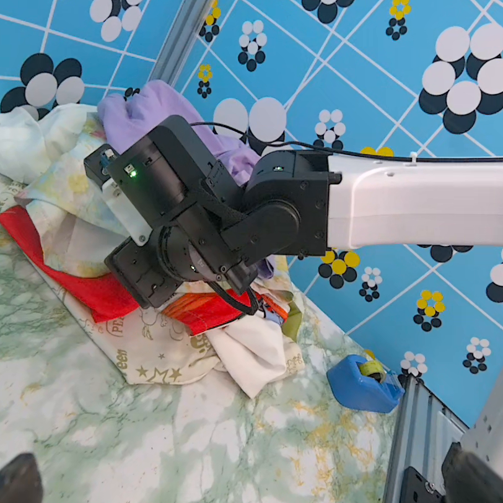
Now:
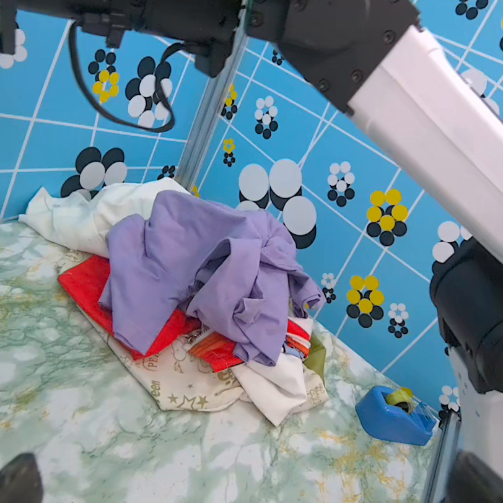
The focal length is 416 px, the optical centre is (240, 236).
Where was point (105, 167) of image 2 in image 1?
[58, 81]
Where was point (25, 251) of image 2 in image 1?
out of view
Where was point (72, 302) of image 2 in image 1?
[17, 249]
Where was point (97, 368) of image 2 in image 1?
[51, 334]
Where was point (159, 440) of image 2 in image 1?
[126, 421]
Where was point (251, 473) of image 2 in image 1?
[226, 454]
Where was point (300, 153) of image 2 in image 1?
[288, 94]
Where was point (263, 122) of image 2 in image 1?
[248, 51]
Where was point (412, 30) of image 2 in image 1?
moved
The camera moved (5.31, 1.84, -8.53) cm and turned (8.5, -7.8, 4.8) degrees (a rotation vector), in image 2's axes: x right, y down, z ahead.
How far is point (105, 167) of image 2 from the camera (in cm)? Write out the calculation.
Match in image 1: (58, 81)
Lens distortion: small, but non-square pixels can throw off triangulation
Depth ≈ 83.3 cm
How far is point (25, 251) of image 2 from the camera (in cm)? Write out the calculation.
Match in image 1: out of view, so can't triangulate
Depth ≈ 64.2 cm
